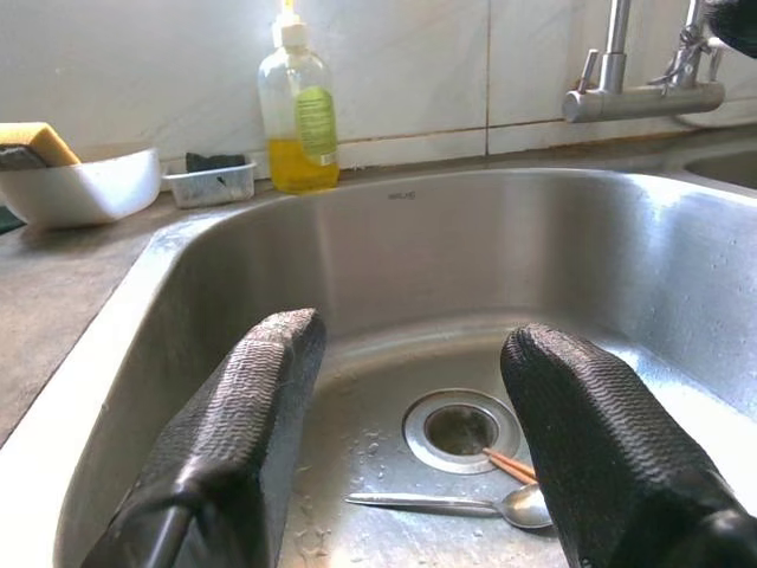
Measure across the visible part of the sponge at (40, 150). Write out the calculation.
Actual size ≈ 3.1 cm
Edge pixels: (40, 123), (40, 167)
Size in pixels = 167 − 123 = 44 px
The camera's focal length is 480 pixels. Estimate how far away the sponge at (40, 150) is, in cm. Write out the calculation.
Depth = focal length × actual size ÷ size in pixels = 480 × 3.1 ÷ 44 = 33.8 cm
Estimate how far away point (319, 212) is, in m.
0.470
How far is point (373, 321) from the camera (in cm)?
53.1
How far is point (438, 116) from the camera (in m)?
0.528
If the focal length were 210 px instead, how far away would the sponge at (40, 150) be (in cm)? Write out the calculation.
Depth = focal length × actual size ÷ size in pixels = 210 × 3.1 ÷ 44 = 14.8 cm
